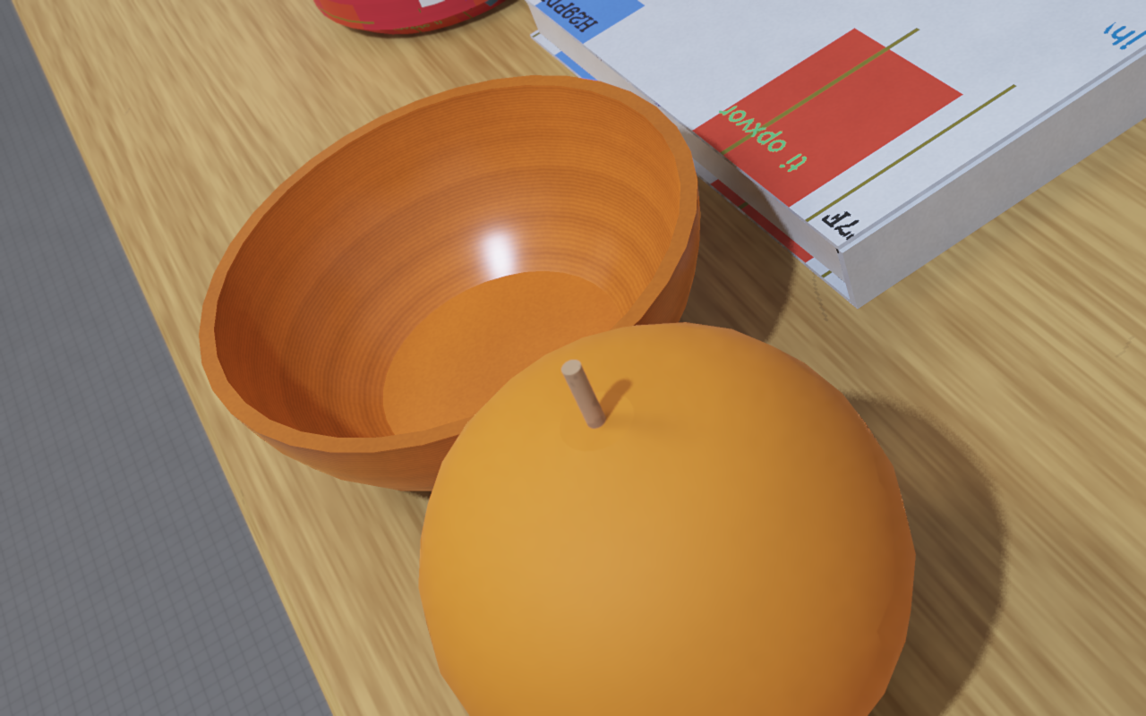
Range to the bowl seen at (446, 268) (mm)?
312

Guess how far the point at (1002, 494) is from the lens. Use mm.
242

How far are the point at (917, 686) and the bowl seen at (446, 268) from each other (mm)?
134

Find the distance between the point at (654, 684) and the camera. Use mm.
182

Quick one: the point at (988, 169) or the point at (602, 420), which is farther out from the camera?
point at (988, 169)

what depth is the point at (917, 686) at
Use mm.
224

does the camera sit more than 300 mm from the point at (739, 700)
(Y/N)
N

